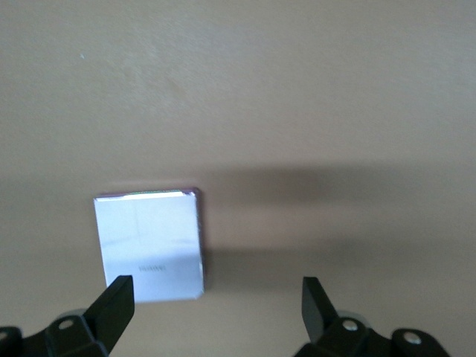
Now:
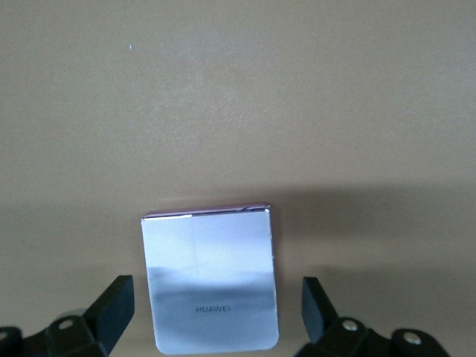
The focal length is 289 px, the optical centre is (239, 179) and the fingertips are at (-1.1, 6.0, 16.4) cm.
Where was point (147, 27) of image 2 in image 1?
[96, 39]
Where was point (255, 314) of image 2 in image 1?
[185, 271]
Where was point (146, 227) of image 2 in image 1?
[98, 207]
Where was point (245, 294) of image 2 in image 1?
[176, 257]
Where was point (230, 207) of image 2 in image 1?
[165, 191]
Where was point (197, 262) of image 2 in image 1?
[139, 233]
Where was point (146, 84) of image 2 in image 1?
[97, 88]
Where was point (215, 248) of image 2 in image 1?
[153, 223]
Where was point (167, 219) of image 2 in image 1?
[115, 200]
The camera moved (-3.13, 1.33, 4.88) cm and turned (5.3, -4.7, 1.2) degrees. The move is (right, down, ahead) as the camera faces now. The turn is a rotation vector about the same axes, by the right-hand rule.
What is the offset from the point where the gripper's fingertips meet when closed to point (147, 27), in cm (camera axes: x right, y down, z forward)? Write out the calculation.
Same point in image 1: (96, 39)
Lens distortion: small
Without the rotation = (96, 39) rotated by (-5.3, 4.7, -1.2) degrees = (127, 77)
Parallax in y = 77 − 27 = 50 px
Pixels from centre = 77 − 179 = -102 px
Depth = (focal length × move down − pixels from centre × move ahead) ÷ parallax = (289 × 1.33 − (-102) × 4.88) ÷ 50 = (384.37 − (-497.76)) ÷ 50 = 882.13 ÷ 50 = 17.6 cm
Right of the camera ≈ -5.7 cm
Down from the camera ≈ -9.4 cm
Offset = (right, down, depth) − fingertips = (-5.7, -9.4, 17.6) − (-1.1, 6.0, 16.4) = (-4.6, -15.4, 1.2) cm
Between the fingers? no
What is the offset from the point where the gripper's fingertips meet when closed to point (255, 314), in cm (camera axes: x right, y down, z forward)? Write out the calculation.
Same point in image 1: (185, 271)
Lens distortion: small
Without the rotation = (185, 271) rotated by (-5.3, 4.7, -1.2) degrees = (210, 301)
Parallax in x = 210 − 255 = -45 px
Pixels from centre = 210 − 239 = -29 px
Depth = (focal length × move right − pixels from centre × move ahead) ÷ parallax = (289 × (-3.13) − (-29) × 4.88) ÷ (-45) = (-904.57 − (-141.52)) ÷ (-45) = -763.05 ÷ (-45) = 17.0 cm
Right of the camera = (x − centre x) × depth ÷ focal length = (255 − 239) × 17.0 ÷ 289 = 0.9 cm
Down from the camera = (y − centre y) × depth ÷ focal length = (314 − 179) × 17.0 ÷ 289 = 7.9 cm
Offset = (right, down, depth) − fingertips = (0.9, 7.9, 17.0) − (-1.1, 6.0, 16.4) = (2.0, 1.9, 0.6) cm
Between the fingers? no
